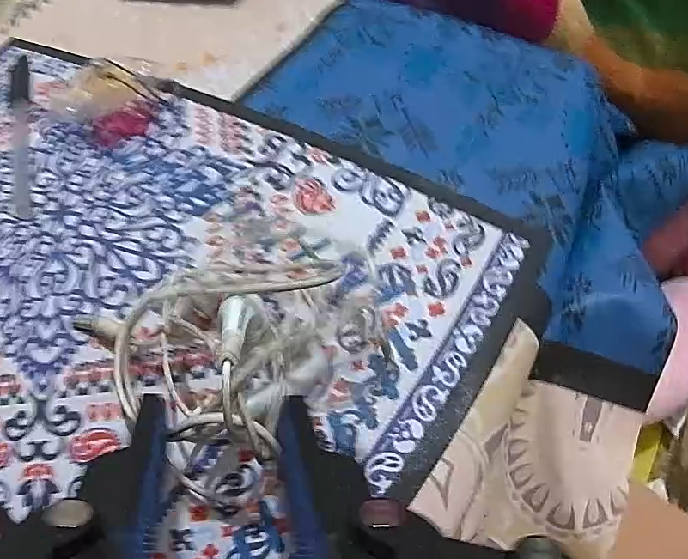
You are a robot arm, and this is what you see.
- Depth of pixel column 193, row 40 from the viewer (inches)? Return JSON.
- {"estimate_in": 9.5}
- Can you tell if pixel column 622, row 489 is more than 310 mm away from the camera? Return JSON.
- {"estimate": false}
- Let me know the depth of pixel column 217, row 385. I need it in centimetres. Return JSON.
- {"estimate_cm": 14.5}
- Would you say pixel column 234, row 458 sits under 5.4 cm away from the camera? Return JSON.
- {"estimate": false}
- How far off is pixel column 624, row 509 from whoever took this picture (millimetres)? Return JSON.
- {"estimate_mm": 166}
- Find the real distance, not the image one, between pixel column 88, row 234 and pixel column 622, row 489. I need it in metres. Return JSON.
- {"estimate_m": 0.217}
